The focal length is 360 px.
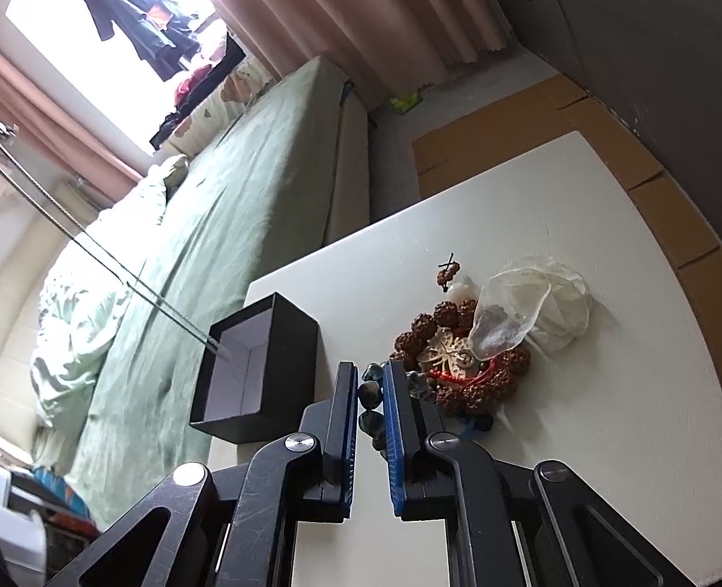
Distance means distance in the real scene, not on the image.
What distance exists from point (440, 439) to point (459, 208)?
0.264 m

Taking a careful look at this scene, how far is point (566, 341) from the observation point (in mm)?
183

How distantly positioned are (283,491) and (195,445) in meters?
0.373

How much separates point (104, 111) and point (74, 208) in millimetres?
723

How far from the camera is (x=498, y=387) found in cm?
18.4

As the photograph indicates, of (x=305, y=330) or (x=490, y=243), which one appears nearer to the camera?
(x=490, y=243)

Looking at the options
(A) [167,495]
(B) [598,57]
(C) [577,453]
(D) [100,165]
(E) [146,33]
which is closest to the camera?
(A) [167,495]

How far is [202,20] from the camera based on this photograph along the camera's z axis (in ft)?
4.093

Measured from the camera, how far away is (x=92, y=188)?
1781 millimetres

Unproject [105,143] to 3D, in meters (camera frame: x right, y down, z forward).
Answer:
(-1.557, -0.896, 1.618)

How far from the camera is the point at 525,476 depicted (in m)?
0.063

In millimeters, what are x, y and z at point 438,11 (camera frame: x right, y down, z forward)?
(311, -1144, 1092)

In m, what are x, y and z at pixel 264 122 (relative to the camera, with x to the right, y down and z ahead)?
(-0.323, -0.569, 1.065)

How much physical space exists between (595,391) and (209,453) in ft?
1.164

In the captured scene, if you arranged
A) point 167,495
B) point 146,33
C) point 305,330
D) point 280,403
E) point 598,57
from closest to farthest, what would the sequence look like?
point 167,495
point 280,403
point 305,330
point 598,57
point 146,33

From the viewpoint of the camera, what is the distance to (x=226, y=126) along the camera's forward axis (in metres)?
1.587

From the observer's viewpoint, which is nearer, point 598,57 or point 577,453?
point 577,453

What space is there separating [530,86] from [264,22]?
1137 millimetres

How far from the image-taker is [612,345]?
0.167m

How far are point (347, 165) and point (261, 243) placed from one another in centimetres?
53.0

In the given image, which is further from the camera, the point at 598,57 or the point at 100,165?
the point at 100,165

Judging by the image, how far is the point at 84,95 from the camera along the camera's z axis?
1.388 metres

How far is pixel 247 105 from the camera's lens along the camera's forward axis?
1483mm
